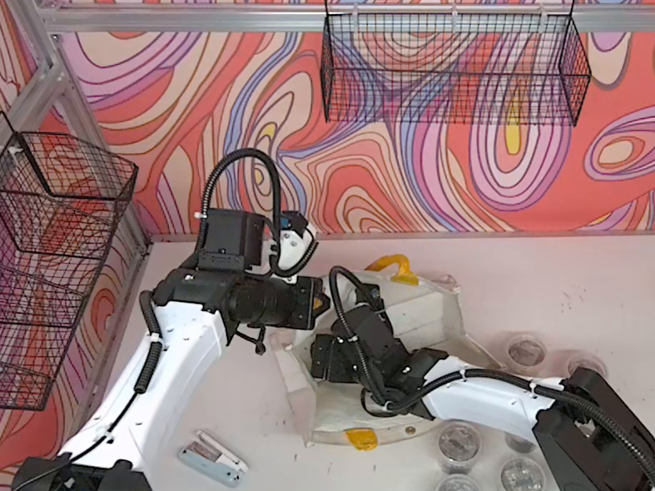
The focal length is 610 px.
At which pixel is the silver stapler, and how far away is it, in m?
(208, 458), 0.905 m
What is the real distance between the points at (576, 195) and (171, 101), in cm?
75.2
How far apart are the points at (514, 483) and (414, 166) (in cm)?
60.3
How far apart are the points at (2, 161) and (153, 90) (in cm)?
29.3
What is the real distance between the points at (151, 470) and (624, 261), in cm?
103.5
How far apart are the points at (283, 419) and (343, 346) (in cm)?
25.8
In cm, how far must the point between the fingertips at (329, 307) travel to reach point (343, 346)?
9.0
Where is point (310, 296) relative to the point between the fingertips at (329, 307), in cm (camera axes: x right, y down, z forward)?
-1.0, -1.5, -10.7
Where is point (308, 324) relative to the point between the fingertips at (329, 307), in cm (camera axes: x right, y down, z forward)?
-1.1, 1.9, -10.9
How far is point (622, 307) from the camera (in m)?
1.116
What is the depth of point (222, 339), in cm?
58.7
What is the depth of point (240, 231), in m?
0.653
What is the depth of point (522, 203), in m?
1.212
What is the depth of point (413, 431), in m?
0.842
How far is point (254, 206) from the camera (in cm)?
119.9
